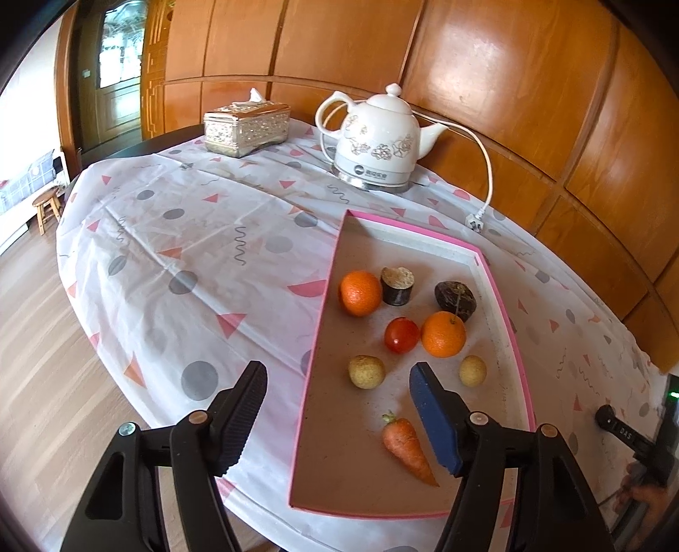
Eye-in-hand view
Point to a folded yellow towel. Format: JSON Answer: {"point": null}
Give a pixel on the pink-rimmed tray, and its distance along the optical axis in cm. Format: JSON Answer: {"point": [488, 339], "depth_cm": 24}
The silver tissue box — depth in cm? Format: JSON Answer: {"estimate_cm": 41}
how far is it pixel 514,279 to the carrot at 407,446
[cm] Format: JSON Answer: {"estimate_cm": 32}
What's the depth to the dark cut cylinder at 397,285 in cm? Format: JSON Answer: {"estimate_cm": 23}
